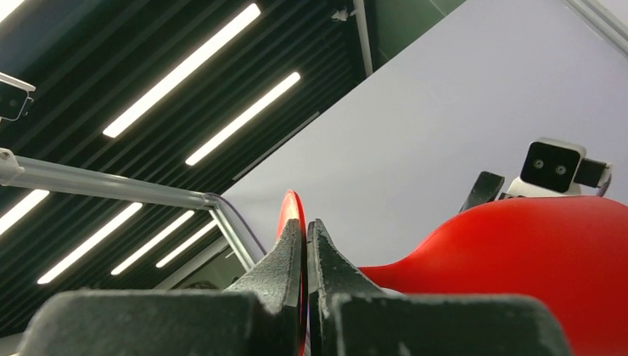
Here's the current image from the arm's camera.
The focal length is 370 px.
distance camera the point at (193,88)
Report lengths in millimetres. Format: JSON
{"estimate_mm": 2322}

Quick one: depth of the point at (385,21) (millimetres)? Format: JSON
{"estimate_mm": 2442}

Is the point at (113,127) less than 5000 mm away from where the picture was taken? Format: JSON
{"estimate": true}

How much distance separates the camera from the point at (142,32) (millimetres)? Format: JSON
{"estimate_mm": 1774}

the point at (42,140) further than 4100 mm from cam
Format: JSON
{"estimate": false}

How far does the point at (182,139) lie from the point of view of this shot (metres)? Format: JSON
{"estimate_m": 2.689}

